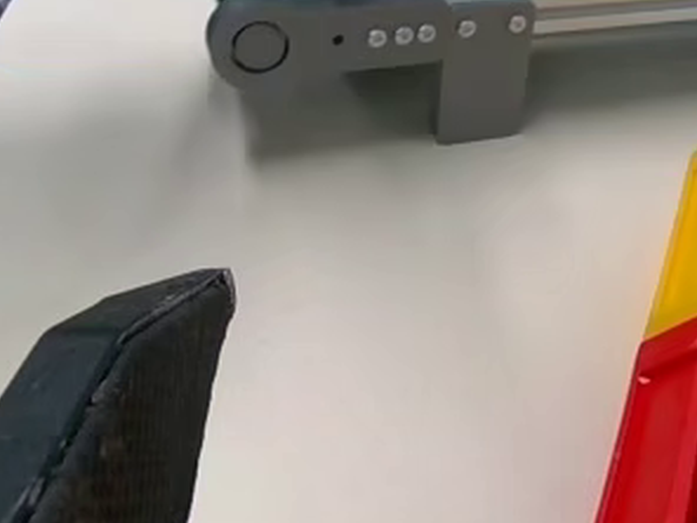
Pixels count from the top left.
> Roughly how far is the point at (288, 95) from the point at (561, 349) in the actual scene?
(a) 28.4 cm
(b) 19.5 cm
(b) 19.5 cm
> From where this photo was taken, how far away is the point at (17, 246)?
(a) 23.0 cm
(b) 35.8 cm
(b) 35.8 cm
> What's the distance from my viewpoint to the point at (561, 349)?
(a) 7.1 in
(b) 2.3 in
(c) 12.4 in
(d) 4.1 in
(c) 12.4 in
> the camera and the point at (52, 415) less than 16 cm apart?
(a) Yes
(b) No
(a) Yes
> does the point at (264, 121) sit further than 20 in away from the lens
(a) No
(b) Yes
(a) No
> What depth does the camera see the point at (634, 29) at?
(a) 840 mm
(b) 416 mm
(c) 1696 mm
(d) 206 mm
(b) 416 mm
